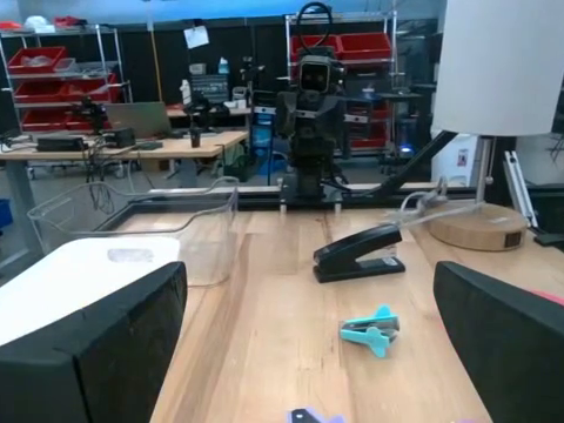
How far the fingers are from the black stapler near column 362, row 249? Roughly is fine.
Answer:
around 39cm
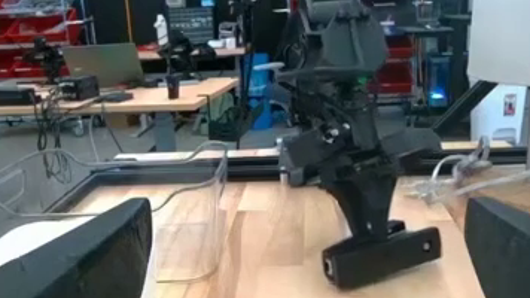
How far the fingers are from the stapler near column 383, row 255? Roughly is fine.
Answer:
around 39cm
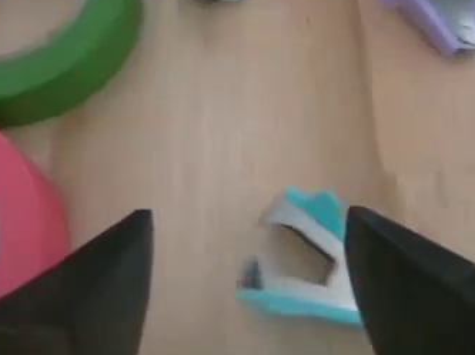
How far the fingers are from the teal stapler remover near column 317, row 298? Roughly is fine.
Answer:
around 6cm
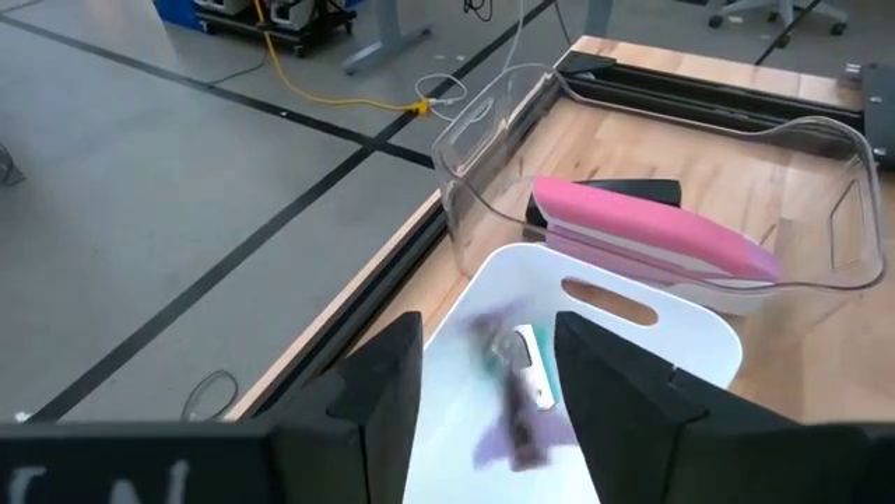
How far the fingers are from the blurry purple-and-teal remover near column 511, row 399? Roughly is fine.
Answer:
around 19cm
